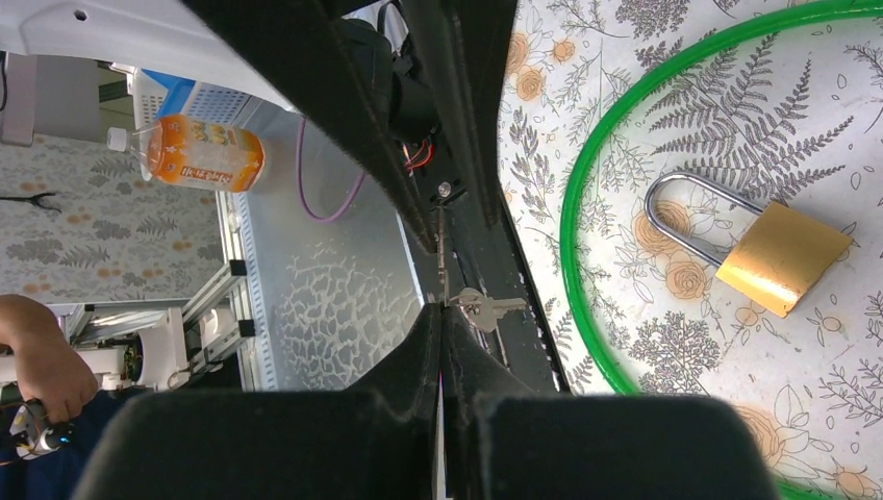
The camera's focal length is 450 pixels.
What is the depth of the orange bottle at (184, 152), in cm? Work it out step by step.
Actual size ≈ 10.0 cm
Opposite edges: (177, 184), (193, 118)
Size in the image = √((193 - 177)² + (184 - 118)²) = 68 px
Distance from the camera = focal length × actual size / size in the image = 450 × 10.0 / 68 = 66.2 cm
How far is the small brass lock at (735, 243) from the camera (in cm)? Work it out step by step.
Actual size ≈ 5.1 cm
Opposite edges: (718, 278), (754, 206)
Size in the image = √((754 - 718)² + (278 - 206)²) = 80 px
Distance from the camera = focal length × actual size / size in the image = 450 × 5.1 / 80 = 28.7 cm
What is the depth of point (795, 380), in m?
0.272
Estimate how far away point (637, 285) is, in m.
0.336
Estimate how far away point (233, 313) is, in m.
0.793
